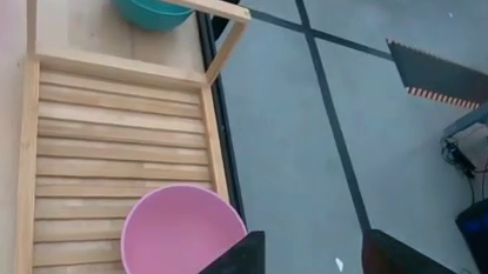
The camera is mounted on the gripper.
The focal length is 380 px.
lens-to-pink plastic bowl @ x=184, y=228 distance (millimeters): 480
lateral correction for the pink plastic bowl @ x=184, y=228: left
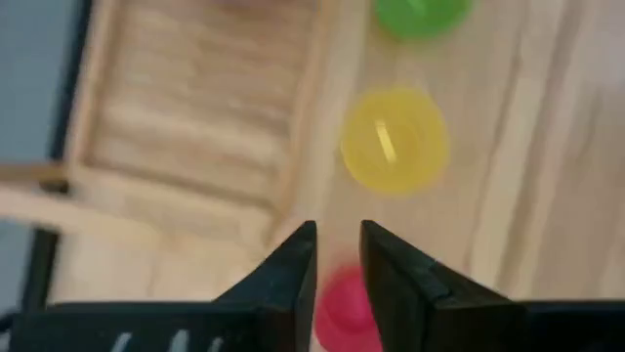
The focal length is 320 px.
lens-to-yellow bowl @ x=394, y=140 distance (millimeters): 388
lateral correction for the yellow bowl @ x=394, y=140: right
